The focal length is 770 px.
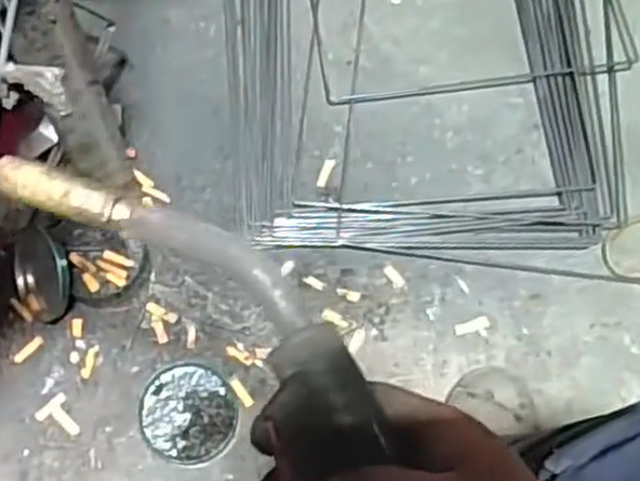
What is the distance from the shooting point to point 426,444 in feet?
0.88

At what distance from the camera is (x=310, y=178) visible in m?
0.84

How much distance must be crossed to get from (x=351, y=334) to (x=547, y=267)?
21.7 centimetres

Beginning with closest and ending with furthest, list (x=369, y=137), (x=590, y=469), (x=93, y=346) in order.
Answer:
(x=590, y=469), (x=93, y=346), (x=369, y=137)

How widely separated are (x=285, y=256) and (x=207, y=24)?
0.983ft

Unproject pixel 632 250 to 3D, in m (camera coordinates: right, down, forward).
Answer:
(0.326, 0.011, 0.832)

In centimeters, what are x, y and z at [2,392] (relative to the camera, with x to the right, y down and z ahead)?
(-31.9, 15.3, 75.7)

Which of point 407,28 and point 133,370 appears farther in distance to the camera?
point 407,28

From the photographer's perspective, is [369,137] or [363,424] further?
[369,137]

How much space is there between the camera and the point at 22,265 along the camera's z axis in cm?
78.0

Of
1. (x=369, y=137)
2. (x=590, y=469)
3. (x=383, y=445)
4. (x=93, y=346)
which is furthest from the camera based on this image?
(x=369, y=137)

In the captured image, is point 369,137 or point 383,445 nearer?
point 383,445

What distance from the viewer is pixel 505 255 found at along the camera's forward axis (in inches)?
32.35

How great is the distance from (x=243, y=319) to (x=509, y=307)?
10.91 inches

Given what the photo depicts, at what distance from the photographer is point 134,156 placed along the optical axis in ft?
2.70

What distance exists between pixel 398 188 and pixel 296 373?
602 mm

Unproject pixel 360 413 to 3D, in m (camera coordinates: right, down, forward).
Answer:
(0.014, 0.060, 0.268)

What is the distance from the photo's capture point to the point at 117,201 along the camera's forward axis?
28.6 centimetres

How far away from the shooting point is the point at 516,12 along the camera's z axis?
91.0 cm

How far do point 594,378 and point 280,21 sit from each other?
52.0 cm

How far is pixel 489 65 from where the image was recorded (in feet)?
2.92

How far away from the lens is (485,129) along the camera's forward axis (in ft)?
2.86

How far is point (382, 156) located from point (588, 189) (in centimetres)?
22.2
